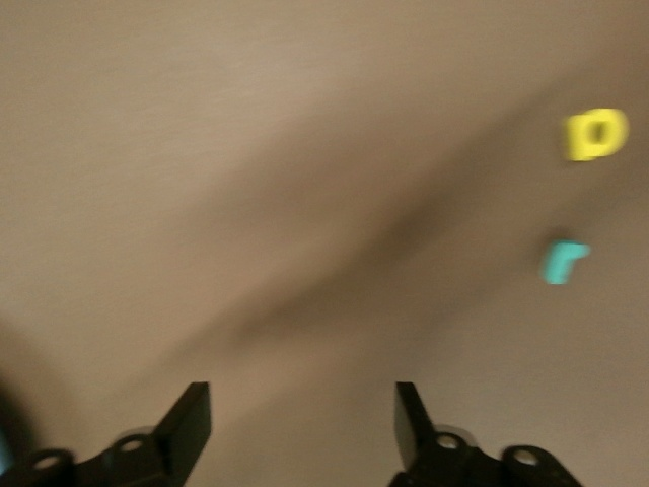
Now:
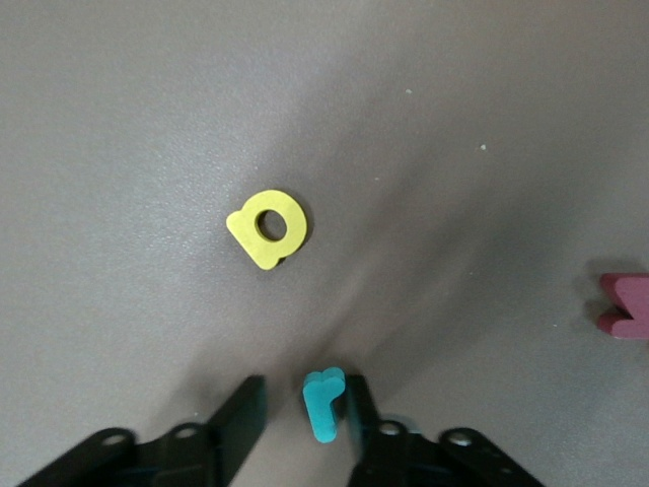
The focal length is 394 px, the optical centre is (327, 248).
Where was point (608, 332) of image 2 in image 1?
out of view
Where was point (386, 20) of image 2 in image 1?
out of view
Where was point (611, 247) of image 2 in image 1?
out of view
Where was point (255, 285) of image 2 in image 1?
[559, 168]
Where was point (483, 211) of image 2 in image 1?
out of view
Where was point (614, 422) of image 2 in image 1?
out of view
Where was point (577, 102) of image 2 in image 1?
out of view
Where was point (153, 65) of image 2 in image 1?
out of view
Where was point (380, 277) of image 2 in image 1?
[632, 193]
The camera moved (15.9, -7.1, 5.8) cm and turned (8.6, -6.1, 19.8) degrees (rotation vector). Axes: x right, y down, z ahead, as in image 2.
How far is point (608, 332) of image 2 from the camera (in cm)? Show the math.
Same point in image 1: out of view, so can't triangulate
Depth by eye ≈ 15.1 cm
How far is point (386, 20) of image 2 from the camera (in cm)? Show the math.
Same point in image 1: out of view, so can't triangulate
Depth by eye ≈ 14.0 cm
